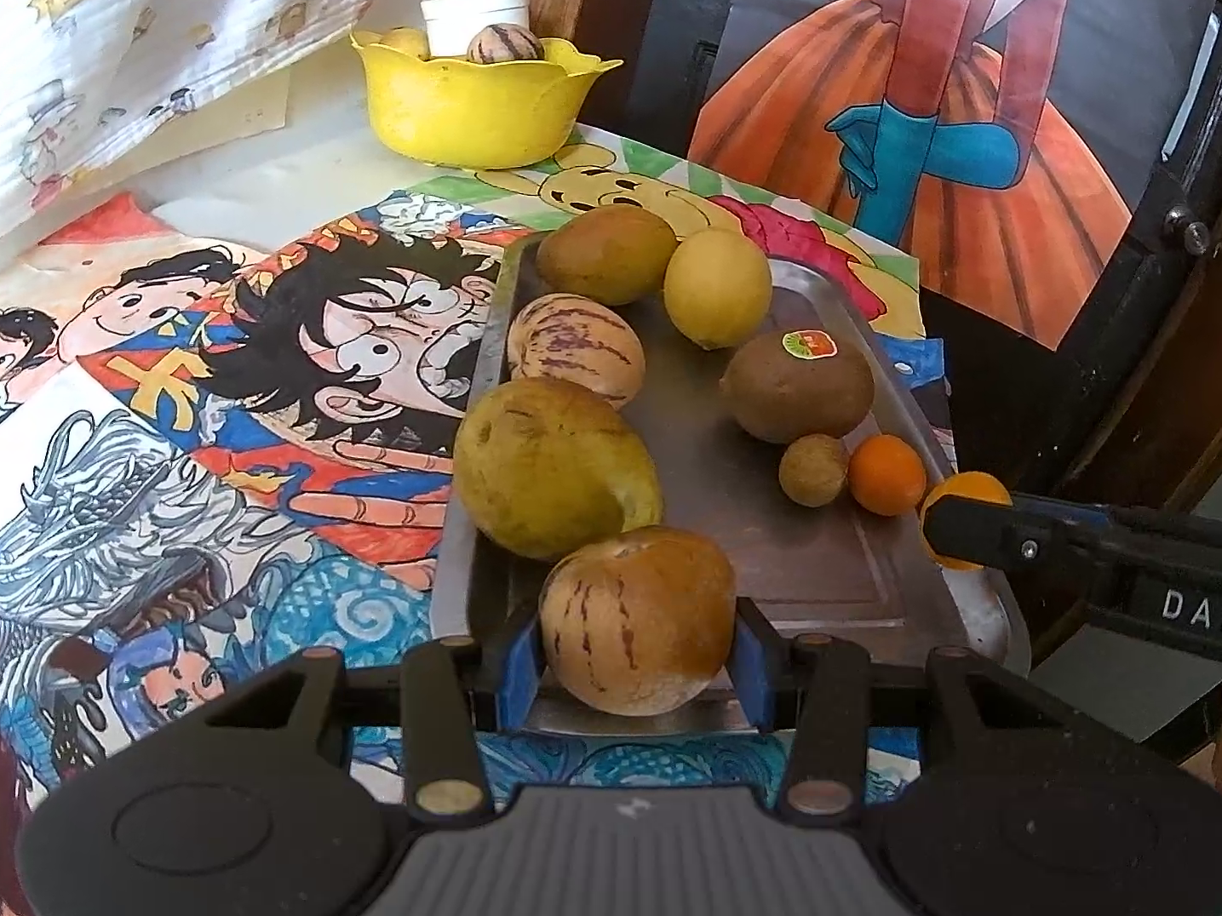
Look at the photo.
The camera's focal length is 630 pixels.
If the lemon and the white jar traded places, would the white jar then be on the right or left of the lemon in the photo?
Right.

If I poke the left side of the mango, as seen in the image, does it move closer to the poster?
Yes.

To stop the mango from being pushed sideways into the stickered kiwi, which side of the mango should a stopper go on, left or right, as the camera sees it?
Right.

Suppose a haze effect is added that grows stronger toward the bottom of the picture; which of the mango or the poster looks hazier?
The mango.

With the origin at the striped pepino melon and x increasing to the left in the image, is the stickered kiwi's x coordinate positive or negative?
Negative.

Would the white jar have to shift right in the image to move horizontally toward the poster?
Yes.

